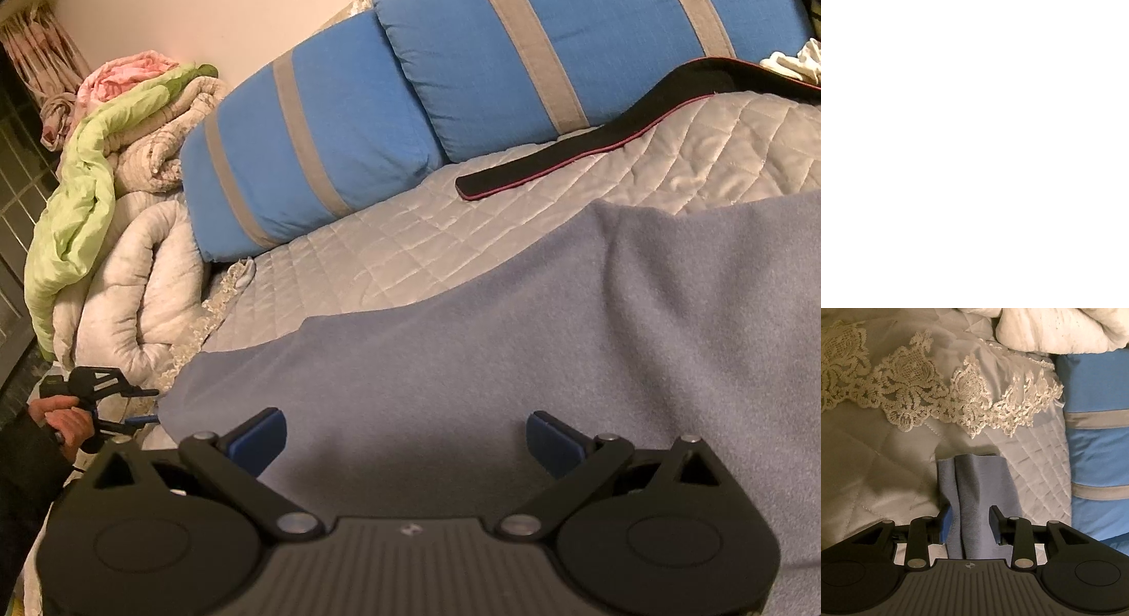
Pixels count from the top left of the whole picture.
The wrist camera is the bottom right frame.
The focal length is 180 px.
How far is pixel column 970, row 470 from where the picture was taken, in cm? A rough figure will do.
17 cm.
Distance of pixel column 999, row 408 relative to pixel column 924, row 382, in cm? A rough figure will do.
11 cm.
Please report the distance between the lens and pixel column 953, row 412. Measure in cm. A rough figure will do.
17 cm.
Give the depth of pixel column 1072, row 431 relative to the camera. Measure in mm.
426 mm.
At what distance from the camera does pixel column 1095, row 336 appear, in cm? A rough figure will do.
24 cm.
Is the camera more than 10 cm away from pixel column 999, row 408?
Yes.
